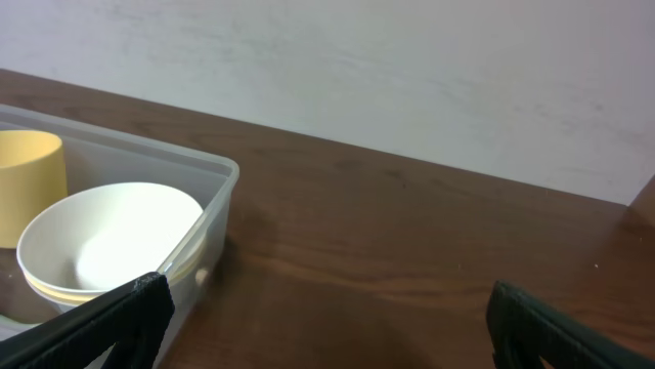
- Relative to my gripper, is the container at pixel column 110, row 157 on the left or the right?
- Left
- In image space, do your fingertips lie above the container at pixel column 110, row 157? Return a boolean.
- False
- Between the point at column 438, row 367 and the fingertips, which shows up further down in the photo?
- The point at column 438, row 367
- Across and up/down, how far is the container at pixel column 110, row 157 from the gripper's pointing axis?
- Left: 0.196 metres; down: 0.032 metres
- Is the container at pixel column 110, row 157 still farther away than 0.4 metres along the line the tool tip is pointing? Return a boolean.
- False
